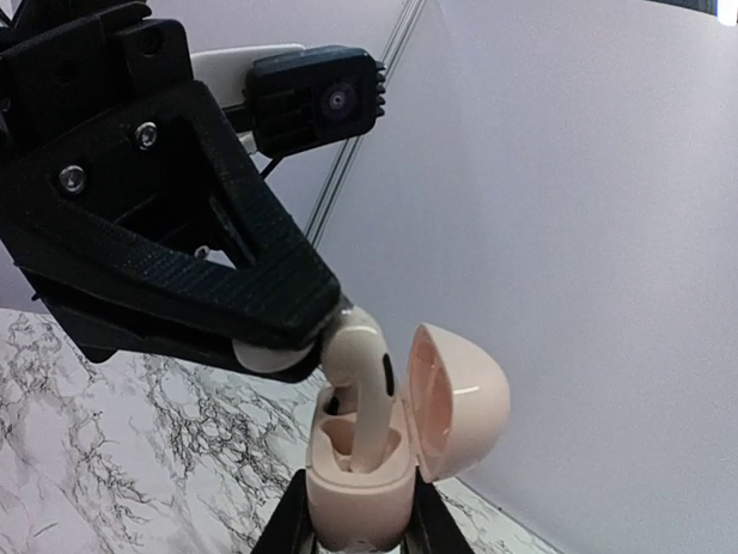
<question>Which has the larger depth value, the surface at column 124, row 249 or the surface at column 193, row 478?</question>
<answer>the surface at column 193, row 478</answer>
<question>Which one is less deep in the scene, the surface at column 371, row 523 or the surface at column 160, row 385?</question>
<answer>the surface at column 371, row 523</answer>
<question>What's the camera's distance to the surface at column 512, row 281? A rough figure will do.</question>
<answer>approximately 66cm</answer>
<question>Guess how far the surface at column 376, row 209 is from the lens. A rough figure will do.</question>
<answer>approximately 87cm</answer>
<question>What distance is the surface at column 431, row 539 from the camera at? A rough figure will do.</question>
<answer>approximately 6cm</answer>
